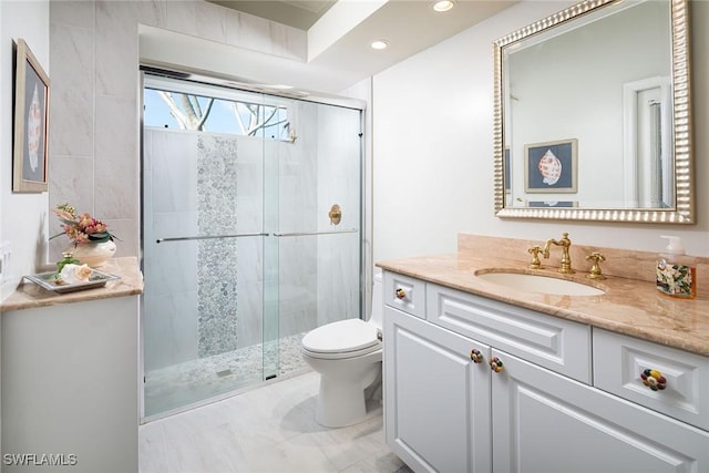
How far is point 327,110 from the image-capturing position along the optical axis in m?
2.70

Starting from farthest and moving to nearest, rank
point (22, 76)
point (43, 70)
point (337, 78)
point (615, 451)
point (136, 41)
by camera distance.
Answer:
point (337, 78)
point (136, 41)
point (43, 70)
point (22, 76)
point (615, 451)

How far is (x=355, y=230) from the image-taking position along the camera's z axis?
2.88 meters

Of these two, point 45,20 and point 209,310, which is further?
point 209,310

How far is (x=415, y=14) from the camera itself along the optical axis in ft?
5.96

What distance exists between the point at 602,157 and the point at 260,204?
6.47ft

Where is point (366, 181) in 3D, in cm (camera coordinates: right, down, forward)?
(9, -42, 281)

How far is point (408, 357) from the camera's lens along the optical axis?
1526mm

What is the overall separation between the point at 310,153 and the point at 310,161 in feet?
0.18

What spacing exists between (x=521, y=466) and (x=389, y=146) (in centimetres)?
198

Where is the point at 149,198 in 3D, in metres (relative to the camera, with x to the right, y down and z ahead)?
(-1.26, -0.23, 2.27)

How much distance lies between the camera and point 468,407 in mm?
1274

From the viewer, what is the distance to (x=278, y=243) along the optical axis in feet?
8.54

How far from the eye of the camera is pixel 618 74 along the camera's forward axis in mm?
1383

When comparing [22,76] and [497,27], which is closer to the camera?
[22,76]

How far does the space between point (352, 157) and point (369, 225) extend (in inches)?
21.0

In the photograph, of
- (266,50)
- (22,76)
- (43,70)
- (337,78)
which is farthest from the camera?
(337,78)

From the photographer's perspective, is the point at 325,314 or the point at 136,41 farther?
the point at 325,314

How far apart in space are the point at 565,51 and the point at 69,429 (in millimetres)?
2336

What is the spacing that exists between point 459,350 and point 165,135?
2202 millimetres

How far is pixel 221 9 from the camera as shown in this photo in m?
2.18

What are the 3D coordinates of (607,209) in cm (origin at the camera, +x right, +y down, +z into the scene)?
(98, -10, 143)

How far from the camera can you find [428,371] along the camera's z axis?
1426 millimetres
